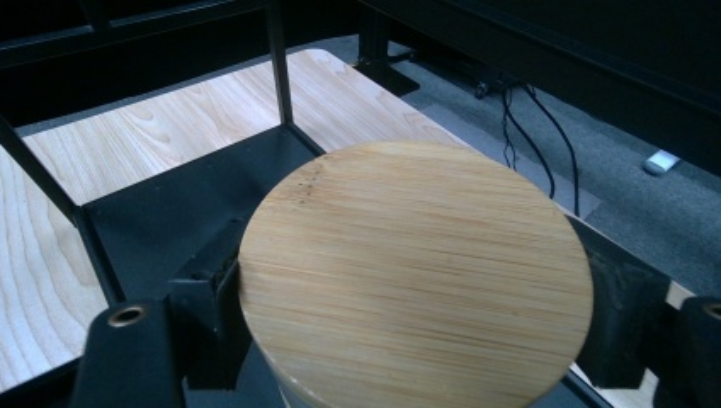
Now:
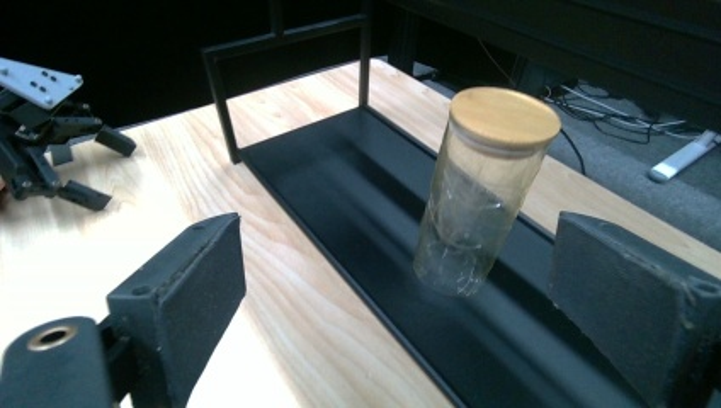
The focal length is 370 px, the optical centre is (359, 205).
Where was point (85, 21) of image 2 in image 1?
out of view
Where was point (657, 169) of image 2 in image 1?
[652, 160]
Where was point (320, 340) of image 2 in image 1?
out of view
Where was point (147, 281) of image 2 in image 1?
on the gripper
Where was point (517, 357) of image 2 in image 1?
out of view
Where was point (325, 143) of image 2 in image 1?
[219, 190]
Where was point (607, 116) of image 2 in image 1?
hidden
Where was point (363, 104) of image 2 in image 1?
[286, 121]
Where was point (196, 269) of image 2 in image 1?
on the gripper
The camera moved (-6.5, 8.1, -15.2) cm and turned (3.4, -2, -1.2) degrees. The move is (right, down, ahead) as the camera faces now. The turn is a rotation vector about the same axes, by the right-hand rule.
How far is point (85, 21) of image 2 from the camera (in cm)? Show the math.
Match in image 1: out of view, so can't triangulate
Depth ≈ 102.7 cm
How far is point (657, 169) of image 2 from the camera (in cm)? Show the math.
Match in image 1: (652, 160)
Lens distortion: small
Without the rotation = (652, 160) rotated by (-3.4, 2, 1.2) degrees = (673, 188)
Disparity in y = 188 - 169 = 19 px
Pixels from centre = 188 - 205 = -17 px
Depth = (focal length * move down - pixels from centre * move ahead) / disparity = (370 * 8.1 - (-17) * (-15.2)) / 19 = (2997 - 258.4) / 19 = 2738.6 / 19 = 144.1 cm
